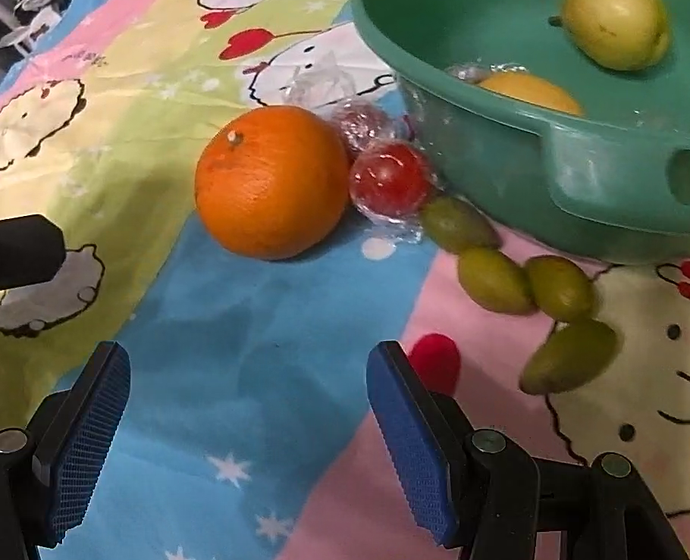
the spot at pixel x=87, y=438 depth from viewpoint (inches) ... 3.1
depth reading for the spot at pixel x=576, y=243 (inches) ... 5.5
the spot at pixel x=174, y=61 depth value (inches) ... 12.5
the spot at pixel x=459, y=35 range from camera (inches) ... 8.8
